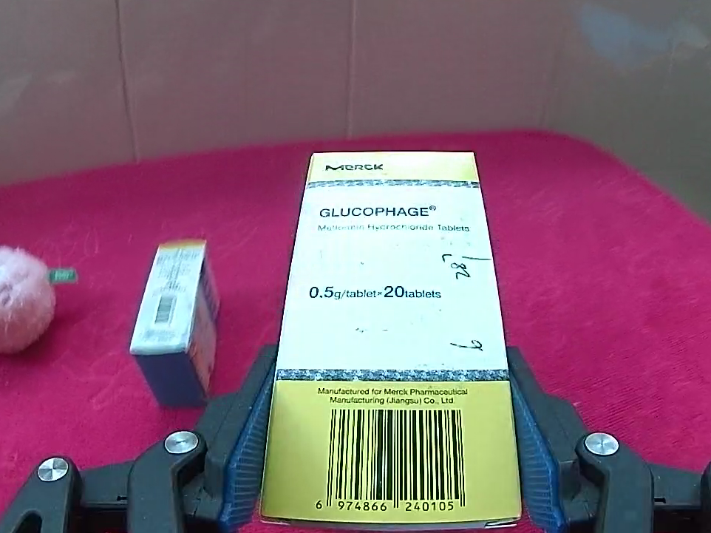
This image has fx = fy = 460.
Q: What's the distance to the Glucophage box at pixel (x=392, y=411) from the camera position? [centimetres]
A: 9.6 cm
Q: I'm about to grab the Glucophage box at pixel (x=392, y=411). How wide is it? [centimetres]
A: 5.4 cm
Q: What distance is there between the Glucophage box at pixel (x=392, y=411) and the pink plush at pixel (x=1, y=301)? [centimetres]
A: 19.7 cm
